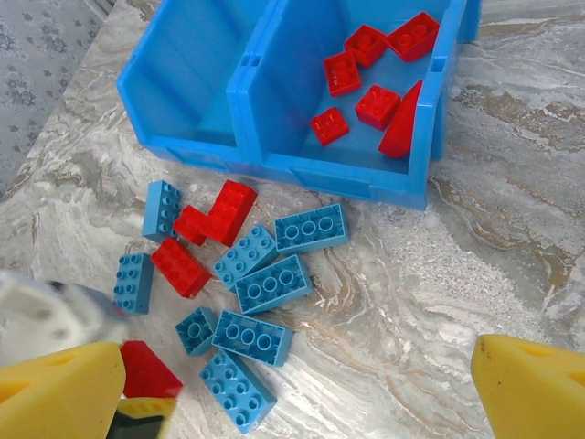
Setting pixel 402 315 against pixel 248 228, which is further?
pixel 248 228

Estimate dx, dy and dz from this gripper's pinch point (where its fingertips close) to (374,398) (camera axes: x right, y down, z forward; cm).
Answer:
(6.0, 10.1, 17.8)

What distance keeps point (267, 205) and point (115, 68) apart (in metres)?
0.404

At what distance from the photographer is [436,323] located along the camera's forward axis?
0.274 meters

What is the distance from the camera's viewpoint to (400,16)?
0.383 m

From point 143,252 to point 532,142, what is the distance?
0.386 metres

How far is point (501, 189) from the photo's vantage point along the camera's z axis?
29.3cm

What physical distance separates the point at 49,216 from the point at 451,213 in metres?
0.513

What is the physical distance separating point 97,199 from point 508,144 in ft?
1.566

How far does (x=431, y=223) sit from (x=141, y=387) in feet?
0.883

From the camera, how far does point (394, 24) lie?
0.390 meters

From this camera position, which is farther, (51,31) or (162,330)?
(51,31)

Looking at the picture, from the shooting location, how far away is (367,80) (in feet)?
1.235

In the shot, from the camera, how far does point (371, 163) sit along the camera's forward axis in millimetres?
340

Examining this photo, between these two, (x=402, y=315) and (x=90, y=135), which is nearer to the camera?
(x=402, y=315)

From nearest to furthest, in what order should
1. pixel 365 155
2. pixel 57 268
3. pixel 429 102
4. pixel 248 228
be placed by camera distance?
1. pixel 429 102
2. pixel 365 155
3. pixel 248 228
4. pixel 57 268

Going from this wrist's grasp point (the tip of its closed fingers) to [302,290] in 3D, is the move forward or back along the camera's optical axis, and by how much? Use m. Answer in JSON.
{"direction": "forward", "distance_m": 0.209}

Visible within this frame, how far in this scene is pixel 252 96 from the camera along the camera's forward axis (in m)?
0.288

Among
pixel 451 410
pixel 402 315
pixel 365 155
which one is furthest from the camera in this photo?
pixel 365 155

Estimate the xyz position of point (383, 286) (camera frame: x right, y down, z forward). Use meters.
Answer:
(0.075, 0.056, 0.299)

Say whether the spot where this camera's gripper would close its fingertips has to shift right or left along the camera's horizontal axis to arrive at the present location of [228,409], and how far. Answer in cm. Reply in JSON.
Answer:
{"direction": "left", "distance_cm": 5.3}

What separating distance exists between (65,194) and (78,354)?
50.4 cm

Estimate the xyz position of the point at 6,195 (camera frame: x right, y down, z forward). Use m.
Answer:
(-0.449, -0.039, 0.553)

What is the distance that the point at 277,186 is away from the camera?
1.229 ft

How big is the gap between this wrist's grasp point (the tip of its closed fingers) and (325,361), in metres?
0.218

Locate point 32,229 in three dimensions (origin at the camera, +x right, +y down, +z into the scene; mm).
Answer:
(-369, 13, 499)

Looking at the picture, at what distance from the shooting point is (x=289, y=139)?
1.146 ft
